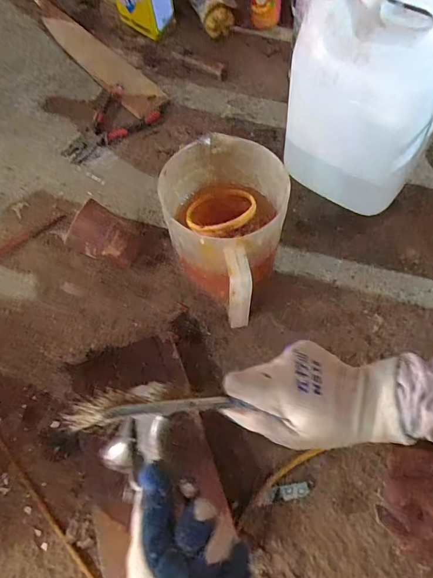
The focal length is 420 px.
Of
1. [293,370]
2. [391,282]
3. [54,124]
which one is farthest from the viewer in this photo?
[54,124]

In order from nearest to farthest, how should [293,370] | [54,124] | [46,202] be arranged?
[293,370] < [46,202] < [54,124]

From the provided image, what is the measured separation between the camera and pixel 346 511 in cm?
48.1

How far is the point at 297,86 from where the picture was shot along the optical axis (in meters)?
0.509

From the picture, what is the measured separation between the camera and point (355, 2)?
1.472 ft

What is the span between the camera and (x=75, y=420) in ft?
1.785

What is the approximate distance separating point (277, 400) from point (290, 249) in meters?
0.353

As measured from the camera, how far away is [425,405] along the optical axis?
0.308m

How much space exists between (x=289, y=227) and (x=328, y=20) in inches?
11.04

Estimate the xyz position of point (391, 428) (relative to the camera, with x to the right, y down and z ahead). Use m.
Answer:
(0.133, 0.106, 0.320)

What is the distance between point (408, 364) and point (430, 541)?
0.265 metres

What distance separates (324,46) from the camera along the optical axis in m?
0.460

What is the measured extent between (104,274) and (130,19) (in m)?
0.597

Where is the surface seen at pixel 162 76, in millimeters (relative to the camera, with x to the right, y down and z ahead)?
(-106, -413, 815)

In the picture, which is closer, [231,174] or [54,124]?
[231,174]

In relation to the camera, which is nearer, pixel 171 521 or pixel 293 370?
pixel 171 521

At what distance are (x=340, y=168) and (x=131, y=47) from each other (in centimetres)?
58.3

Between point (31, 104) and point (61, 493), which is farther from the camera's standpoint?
point (31, 104)

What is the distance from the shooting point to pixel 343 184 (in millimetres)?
598

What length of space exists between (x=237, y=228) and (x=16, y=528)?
0.437 meters

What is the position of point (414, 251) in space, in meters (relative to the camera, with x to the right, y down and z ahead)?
(0.289, -0.054, 0.612)

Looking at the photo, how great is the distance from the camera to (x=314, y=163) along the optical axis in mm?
600

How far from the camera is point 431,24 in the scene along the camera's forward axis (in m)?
0.429
